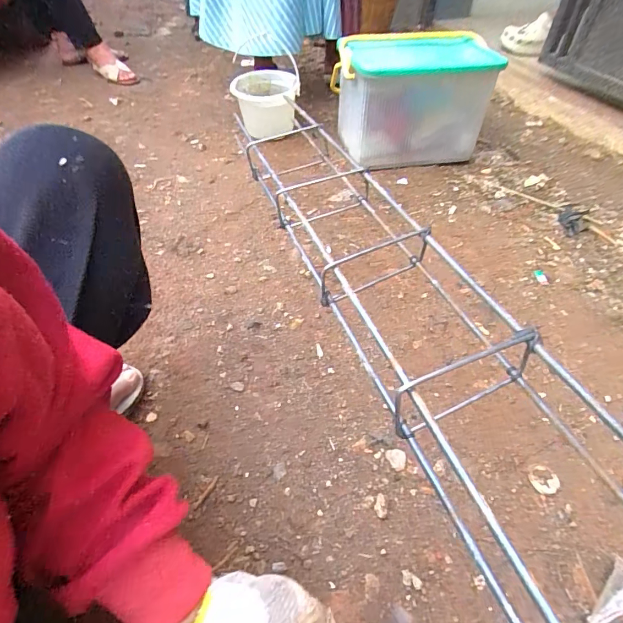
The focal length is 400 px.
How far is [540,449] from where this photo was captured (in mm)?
545

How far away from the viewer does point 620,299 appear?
70.6 centimetres

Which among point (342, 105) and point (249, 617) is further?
point (342, 105)

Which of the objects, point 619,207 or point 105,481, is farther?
point 619,207

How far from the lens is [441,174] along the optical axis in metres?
0.981

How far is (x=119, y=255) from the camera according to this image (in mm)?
370

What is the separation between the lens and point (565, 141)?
107.1 centimetres

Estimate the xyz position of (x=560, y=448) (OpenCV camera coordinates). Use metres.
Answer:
(0.331, 0.182, 0.534)

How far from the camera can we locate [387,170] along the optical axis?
3.282 ft

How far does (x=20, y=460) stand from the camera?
219 millimetres

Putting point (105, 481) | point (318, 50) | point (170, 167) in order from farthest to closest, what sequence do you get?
1. point (318, 50)
2. point (170, 167)
3. point (105, 481)

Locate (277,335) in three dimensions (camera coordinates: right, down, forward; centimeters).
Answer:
(-5.7, 4.1, 67.2)

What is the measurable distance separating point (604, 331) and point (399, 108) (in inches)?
25.11

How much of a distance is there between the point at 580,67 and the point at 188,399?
1334 millimetres

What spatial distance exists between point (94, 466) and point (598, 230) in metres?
0.958

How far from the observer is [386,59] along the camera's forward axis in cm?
90.3

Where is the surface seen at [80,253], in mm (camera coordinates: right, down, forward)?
(-198, -49, 348)

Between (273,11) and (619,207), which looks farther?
(273,11)

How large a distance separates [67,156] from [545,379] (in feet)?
2.109

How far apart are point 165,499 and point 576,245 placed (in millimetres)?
853

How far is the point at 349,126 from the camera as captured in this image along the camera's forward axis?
1.043 metres

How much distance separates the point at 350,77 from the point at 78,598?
96.0cm

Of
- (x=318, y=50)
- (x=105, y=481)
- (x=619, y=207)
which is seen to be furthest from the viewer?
(x=318, y=50)
